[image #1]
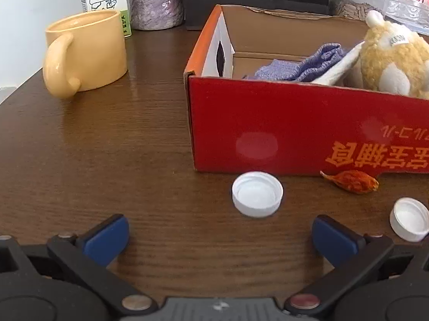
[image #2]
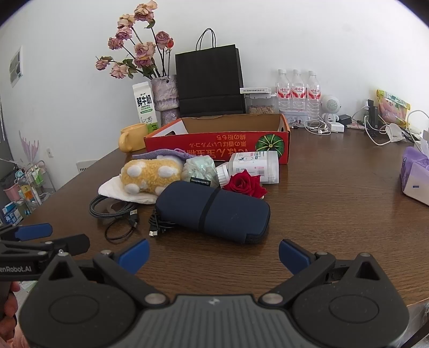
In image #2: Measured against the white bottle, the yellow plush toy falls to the left in the image.
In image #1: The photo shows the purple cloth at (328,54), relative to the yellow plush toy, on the left.
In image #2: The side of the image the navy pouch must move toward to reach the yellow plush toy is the left.
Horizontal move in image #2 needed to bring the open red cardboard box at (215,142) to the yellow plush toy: left.
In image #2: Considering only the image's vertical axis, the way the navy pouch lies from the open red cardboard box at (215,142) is down.
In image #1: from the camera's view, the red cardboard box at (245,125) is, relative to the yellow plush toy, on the left.
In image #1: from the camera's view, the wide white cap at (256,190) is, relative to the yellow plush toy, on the left.
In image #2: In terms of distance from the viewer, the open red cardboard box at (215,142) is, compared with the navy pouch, farther.
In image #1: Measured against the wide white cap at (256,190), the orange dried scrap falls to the right in the image.
